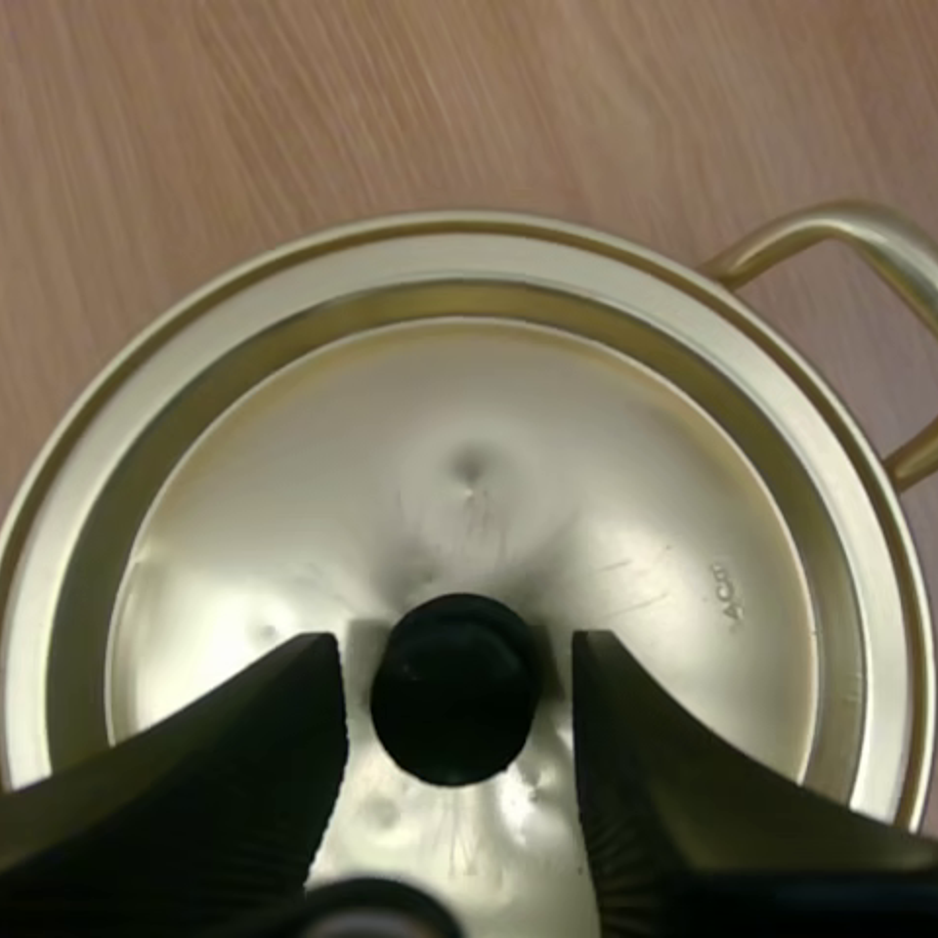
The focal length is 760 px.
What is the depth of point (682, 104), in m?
0.217
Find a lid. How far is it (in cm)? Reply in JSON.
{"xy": [518, 411], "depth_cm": 14.8}
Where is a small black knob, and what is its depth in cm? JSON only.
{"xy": [458, 679], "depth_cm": 11.6}
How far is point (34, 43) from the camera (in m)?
0.211
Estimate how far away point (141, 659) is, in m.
0.146
